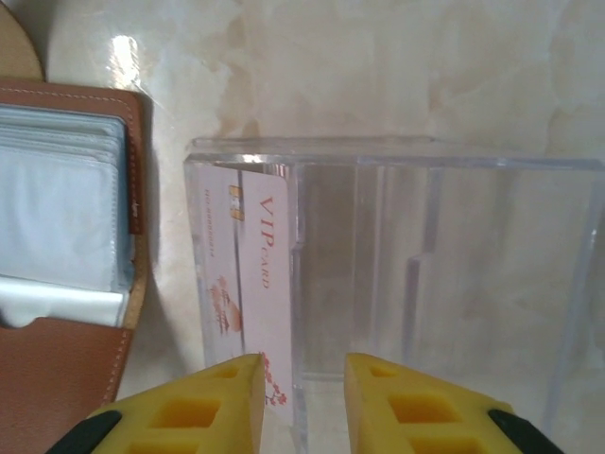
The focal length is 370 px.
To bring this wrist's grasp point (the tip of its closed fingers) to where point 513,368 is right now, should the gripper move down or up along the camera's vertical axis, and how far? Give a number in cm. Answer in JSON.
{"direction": "down", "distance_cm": 2.5}

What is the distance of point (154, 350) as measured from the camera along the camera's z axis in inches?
6.99

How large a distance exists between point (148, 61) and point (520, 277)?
0.556 ft

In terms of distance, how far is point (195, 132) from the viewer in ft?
0.481

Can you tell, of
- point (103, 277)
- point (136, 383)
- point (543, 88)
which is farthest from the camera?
point (136, 383)

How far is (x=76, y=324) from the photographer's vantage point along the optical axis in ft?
0.519

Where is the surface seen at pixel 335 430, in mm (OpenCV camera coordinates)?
(16, 97, 180)

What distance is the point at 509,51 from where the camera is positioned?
12.8 cm

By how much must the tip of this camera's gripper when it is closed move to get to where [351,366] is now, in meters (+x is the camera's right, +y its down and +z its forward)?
(0.010, -0.005, -0.011)

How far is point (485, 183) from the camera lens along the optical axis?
0.463 ft

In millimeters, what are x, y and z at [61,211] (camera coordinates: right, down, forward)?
(-96, -8, 147)

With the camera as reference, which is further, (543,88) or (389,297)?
(389,297)

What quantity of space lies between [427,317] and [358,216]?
0.054 m

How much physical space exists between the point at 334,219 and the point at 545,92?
0.088 meters

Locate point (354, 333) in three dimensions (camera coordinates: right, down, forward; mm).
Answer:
(23, 45, 164)

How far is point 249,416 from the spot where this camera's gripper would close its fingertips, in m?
0.024

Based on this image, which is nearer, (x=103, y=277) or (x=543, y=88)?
(x=543, y=88)

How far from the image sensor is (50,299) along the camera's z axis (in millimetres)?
159

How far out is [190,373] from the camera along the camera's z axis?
0.179m

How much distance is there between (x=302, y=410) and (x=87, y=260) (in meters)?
0.118

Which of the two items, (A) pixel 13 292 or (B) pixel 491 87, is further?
(A) pixel 13 292

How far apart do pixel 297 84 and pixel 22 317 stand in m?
0.154

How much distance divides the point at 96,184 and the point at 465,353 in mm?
168

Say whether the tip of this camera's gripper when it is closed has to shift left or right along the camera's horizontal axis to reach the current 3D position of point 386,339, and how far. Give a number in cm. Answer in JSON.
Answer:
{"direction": "right", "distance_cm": 3.6}

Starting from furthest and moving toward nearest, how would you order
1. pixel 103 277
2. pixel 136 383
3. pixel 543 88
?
pixel 136 383 → pixel 103 277 → pixel 543 88

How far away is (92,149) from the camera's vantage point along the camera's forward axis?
5.63 inches

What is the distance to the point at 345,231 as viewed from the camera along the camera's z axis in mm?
152
